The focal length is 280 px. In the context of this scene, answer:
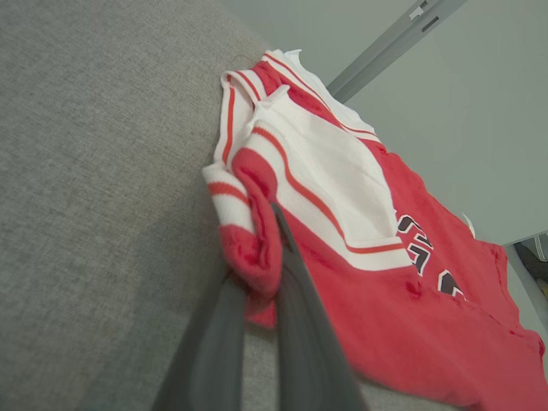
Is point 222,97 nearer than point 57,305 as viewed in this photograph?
No

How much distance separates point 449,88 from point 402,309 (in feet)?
2.153

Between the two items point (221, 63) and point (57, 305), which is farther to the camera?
point (221, 63)

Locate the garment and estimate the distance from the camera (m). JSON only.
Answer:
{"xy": [370, 274], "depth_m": 0.159}

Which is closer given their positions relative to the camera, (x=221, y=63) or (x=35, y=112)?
(x=35, y=112)

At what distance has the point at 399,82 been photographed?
2.101 ft

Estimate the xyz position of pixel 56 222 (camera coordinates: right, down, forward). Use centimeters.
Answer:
(-7.2, 0.6, 8.6)

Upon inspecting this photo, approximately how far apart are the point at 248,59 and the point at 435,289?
22.6 cm

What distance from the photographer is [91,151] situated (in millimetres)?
102

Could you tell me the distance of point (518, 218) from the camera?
3.112 ft

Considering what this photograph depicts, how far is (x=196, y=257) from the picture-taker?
11.4cm

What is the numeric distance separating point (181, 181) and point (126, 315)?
5.9 centimetres

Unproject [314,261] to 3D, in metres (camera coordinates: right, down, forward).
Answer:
(0.020, 0.027, 0.141)

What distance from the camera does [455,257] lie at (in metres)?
0.275

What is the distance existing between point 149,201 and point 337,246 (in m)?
0.094

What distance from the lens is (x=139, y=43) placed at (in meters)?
0.146

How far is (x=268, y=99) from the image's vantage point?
0.578ft

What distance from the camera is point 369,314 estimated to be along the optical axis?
0.149 metres
